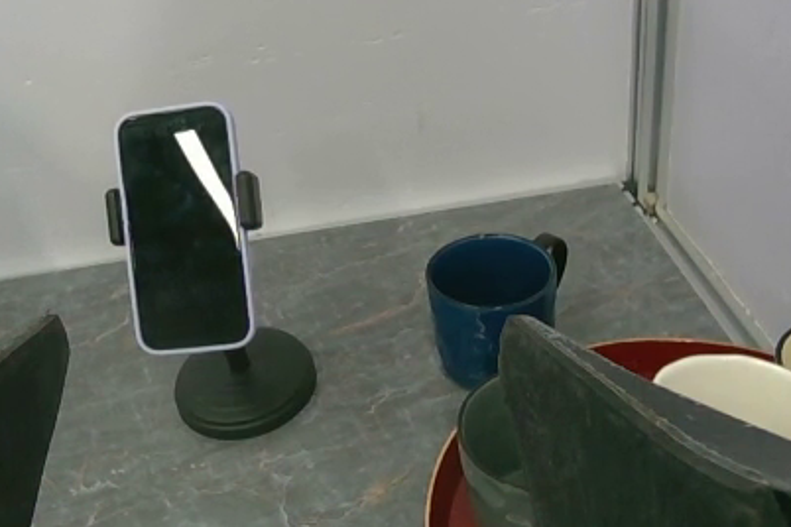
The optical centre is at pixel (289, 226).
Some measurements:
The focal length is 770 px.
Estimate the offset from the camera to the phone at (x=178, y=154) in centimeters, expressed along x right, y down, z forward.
(-6.7, -4.3, 46.3)

